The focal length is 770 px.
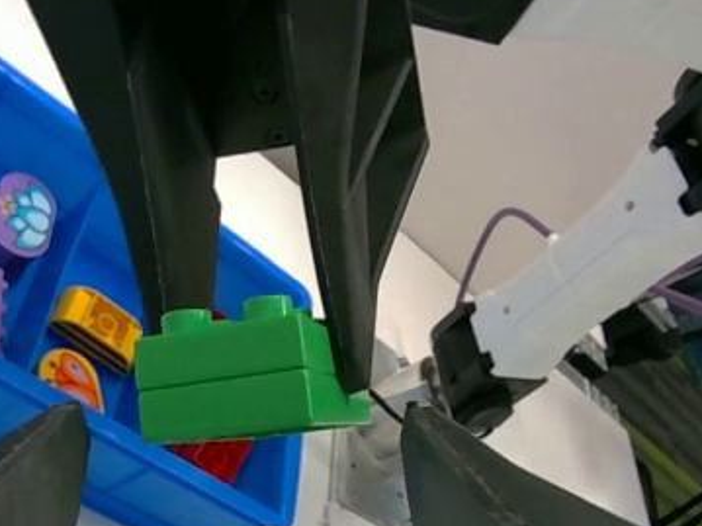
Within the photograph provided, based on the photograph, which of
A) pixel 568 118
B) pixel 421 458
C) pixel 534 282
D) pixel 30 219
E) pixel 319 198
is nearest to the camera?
pixel 421 458

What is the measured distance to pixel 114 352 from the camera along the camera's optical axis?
1.565 ft

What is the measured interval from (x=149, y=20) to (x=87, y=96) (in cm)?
2.4

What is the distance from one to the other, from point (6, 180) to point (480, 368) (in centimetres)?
35.5

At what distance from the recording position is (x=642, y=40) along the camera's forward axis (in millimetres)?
326

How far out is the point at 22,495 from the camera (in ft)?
0.347

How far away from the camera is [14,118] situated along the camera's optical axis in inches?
18.17

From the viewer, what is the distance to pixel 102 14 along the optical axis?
0.151 metres

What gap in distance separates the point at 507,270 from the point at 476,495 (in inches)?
34.99

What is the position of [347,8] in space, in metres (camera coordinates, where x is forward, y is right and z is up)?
(0.147, -0.001, 0.047)

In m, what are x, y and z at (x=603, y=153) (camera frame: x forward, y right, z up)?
(0.859, 0.267, 0.115)

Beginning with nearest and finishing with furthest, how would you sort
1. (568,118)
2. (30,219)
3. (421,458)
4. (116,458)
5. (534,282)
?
(421,458) < (116,458) < (30,219) < (534,282) < (568,118)

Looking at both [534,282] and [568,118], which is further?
[568,118]

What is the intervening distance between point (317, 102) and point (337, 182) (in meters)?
0.016

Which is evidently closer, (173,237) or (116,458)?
(173,237)

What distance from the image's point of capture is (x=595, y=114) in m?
0.828

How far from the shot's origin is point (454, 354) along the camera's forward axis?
60.4 cm

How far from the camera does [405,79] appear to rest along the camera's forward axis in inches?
7.48

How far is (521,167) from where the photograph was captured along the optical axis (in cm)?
86.8

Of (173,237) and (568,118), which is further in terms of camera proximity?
(568,118)

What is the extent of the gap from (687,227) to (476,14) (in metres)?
0.249

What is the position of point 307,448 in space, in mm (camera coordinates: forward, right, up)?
(611, -35, -151)

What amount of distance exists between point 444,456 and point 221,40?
11.8cm
